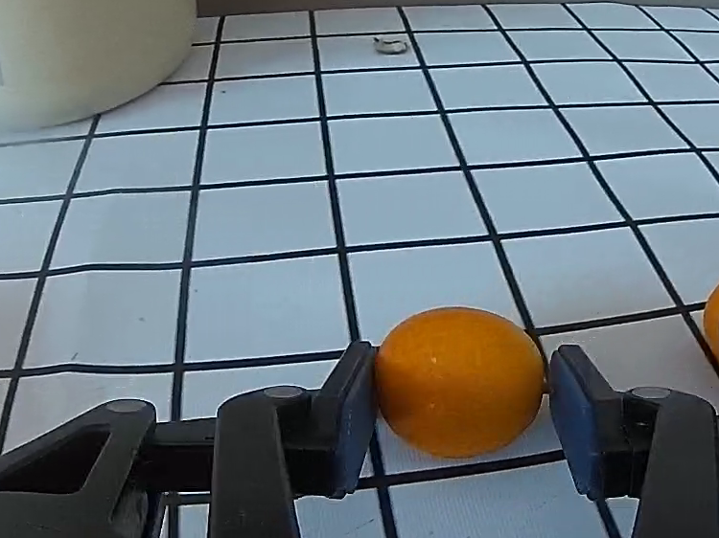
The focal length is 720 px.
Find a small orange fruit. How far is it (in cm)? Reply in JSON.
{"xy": [458, 377], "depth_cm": 13.2}
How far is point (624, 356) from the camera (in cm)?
18.6
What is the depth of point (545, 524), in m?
0.144
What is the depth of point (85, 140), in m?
0.251
